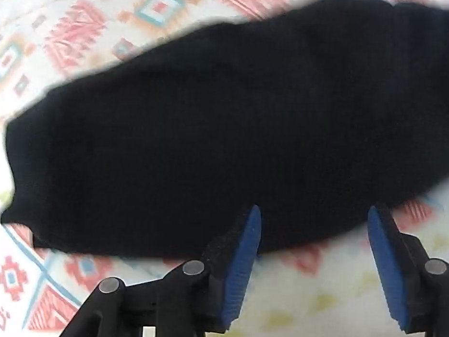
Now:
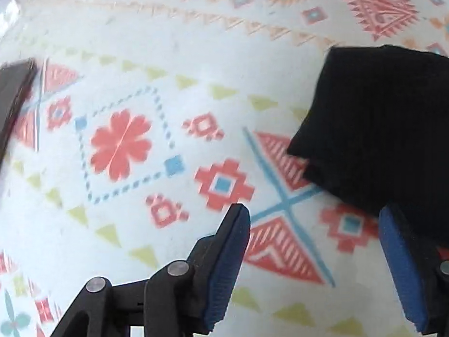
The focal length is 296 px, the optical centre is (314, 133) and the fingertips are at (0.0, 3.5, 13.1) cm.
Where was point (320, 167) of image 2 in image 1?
[37, 234]
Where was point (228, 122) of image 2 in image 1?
out of view
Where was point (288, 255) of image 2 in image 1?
[65, 311]
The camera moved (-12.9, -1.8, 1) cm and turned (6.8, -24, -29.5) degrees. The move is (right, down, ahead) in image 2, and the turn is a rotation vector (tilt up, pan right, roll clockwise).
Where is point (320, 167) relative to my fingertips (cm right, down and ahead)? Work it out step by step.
In image 1: (37, 234)
Lens distortion: too large to triangulate
Depth by eye ~ 16.3 cm
Right of the camera = (x - centre x) * depth / focal length = (320 - 314) * 16.3 / 296 = 0.3 cm
Down from the camera = (y - centre y) * depth / focal length = (167 - 133) * 16.3 / 296 = 1.9 cm
From the fingertips = (right, down, depth) - fingertips = (0.3, 1.9, 16.3) - (0.0, 3.5, 13.1) = (0.3, -1.6, 3.2) cm
If I closed now, would that point be between the fingertips? no
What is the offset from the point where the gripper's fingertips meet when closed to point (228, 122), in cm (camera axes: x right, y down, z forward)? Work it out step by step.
In image 1: out of view, so can't triangulate
Depth by eye ~ 19.1 cm
Right of the camera ~ -5.7 cm
Down from the camera ~ -0.7 cm
From the fingertips = (right, down, depth) - fingertips = (-5.7, -0.7, 19.1) - (0.0, 3.5, 13.1) = (-5.7, -4.2, 6.0) cm
If I closed now, would that point be between the fingertips? no
